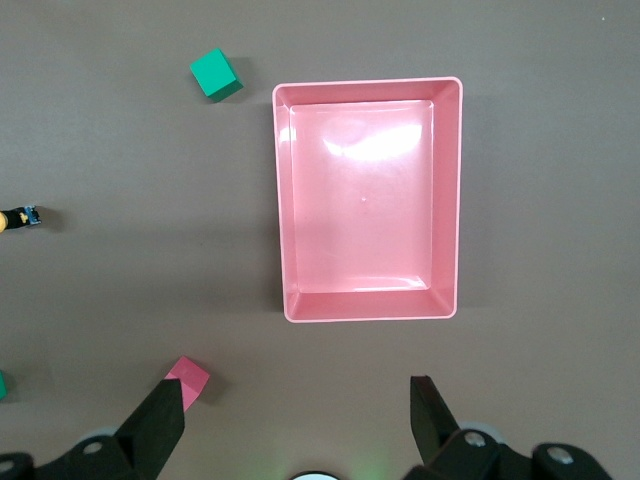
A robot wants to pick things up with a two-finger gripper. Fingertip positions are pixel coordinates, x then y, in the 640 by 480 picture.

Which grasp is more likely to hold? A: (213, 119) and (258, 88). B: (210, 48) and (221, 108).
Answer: B

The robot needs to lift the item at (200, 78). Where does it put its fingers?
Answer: [[198, 89], [240, 64]]

